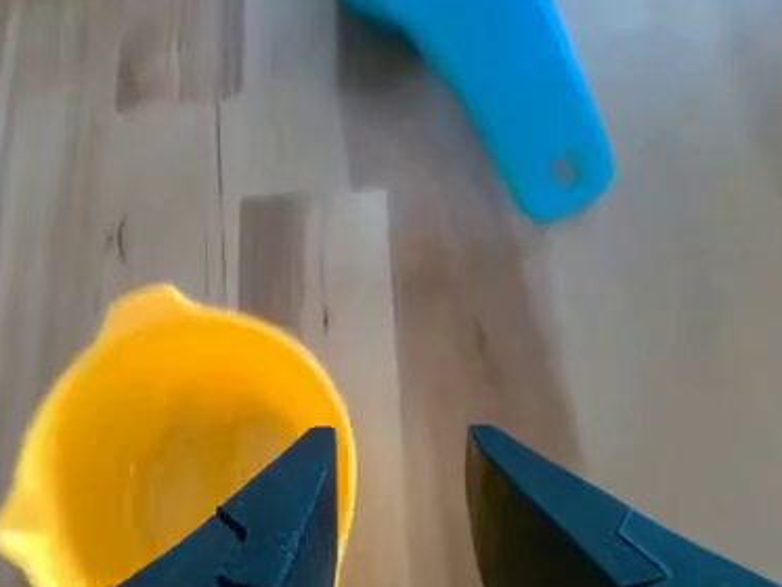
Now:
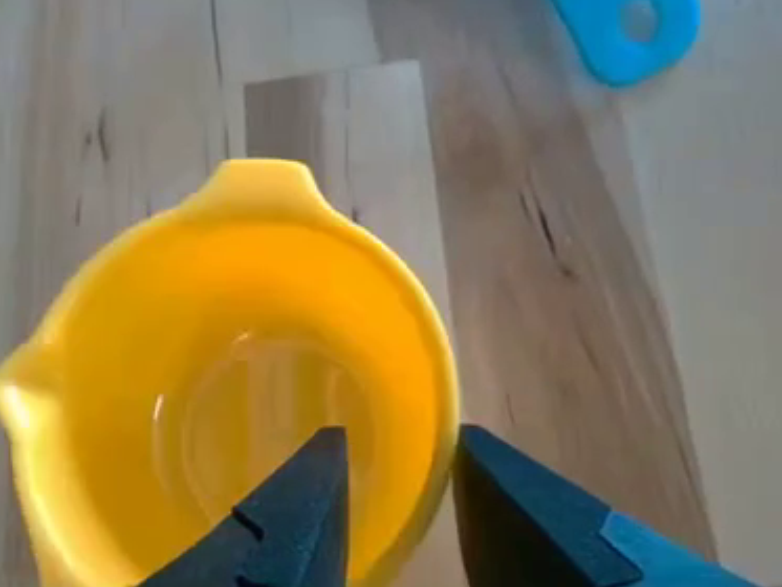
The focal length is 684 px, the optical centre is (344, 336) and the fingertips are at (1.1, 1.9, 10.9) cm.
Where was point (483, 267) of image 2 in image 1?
[428, 369]
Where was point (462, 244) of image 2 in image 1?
[412, 348]
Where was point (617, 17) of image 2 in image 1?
[545, 167]
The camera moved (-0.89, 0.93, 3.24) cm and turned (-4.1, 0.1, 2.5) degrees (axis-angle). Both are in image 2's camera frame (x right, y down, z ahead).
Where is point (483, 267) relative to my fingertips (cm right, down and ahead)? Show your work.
In image 1: (428, 369)
Lens distortion: small
With the camera's turn undone = (428, 369) rotated by (4.1, -0.1, -2.5) degrees = (427, 316)
Parallax in x = 427 − 483 = -56 px
Pixels from centre = 427 − 344 = 83 px
Depth = (focal length × move right − pixels from centre × move ahead) ÷ parallax = (684 × (-0.89) − 83 × 3.24) ÷ (-56) = (-608.76 − 268.92) ÷ (-56) = -877.68 ÷ (-56) = 15.7 cm
Right of the camera = (x − centre x) × depth ÷ focal length = (483 − 344) × 15.7 ÷ 684 = 3.2 cm
Down from the camera = (y − centre y) × depth ÷ focal length = (267 − 336) × 15.7 ÷ 684 = -1.6 cm
From the fingertips = (right, down, depth) − fingertips = (3.2, -1.6, 15.7) − (1.1, 1.9, 10.9) = (2.1, -3.5, 4.8) cm
Is that point where the fingertips would close? no
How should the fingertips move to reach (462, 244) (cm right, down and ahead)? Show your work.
In image 1: (412, 348)
Lens distortion: small
With the camera's turn undone = (412, 348) rotated by (4.1, -0.1, -2.5) degrees = (410, 296)
Parallax in x = 410 − 462 = -52 px
Pixels from centre = 410 − 344 = 66 px
Depth = (focal length × move right − pixels from centre × move ahead) ÷ parallax = (684 × (-0.89) − 66 × 3.24) ÷ (-52) = (-608.76 − 213.84) ÷ (-52) = -822.6 ÷ (-52) = 15.8 cm
Right of the camera = (x − centre x) × depth ÷ focal length = (462 − 344) × 15.8 ÷ 684 = 2.7 cm
Down from the camera = (y − centre y) × depth ÷ focal length = (244 − 336) × 15.8 ÷ 684 = -2.1 cm
From the fingertips = (right, down, depth) − fingertips = (2.7, -2.1, 15.8) − (1.1, 1.9, 10.9) = (1.6, -4.0, 4.9) cm
Is that point where the fingertips would close? no
